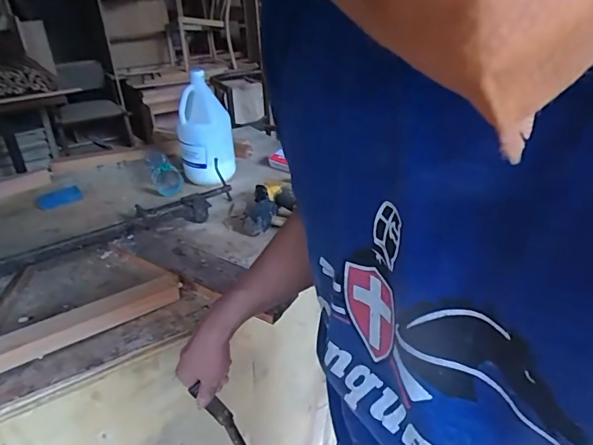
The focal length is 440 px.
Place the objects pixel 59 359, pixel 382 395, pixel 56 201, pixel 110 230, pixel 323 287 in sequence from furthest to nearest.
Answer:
pixel 56 201, pixel 110 230, pixel 59 359, pixel 323 287, pixel 382 395

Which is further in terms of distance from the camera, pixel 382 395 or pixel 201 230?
pixel 201 230

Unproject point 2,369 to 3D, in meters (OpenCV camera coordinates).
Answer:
(-0.439, 0.219, 0.661)

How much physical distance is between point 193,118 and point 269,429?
821 mm

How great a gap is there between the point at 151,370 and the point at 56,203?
0.608 m

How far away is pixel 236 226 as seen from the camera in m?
1.068

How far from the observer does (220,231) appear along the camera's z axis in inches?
41.42

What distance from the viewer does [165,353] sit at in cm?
76.5

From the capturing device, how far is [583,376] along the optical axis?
14.4 centimetres

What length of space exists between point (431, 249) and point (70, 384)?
69.1cm

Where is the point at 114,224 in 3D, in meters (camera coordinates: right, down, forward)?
(-0.434, 0.004, 1.058)

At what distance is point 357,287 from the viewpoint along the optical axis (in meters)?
0.246

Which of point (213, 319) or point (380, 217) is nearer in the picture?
point (380, 217)

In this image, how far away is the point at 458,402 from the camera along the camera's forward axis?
0.649 ft

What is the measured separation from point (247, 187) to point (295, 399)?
586mm

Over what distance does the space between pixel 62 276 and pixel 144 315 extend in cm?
23.6

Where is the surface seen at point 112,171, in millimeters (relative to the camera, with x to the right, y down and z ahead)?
(-555, -152, 1334)

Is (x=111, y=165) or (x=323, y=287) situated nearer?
(x=323, y=287)

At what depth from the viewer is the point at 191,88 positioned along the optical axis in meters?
1.161

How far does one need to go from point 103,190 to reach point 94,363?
654 mm

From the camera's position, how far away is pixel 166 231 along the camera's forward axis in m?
1.042

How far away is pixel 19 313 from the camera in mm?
803

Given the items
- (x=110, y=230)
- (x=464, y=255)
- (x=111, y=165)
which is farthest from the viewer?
(x=111, y=165)
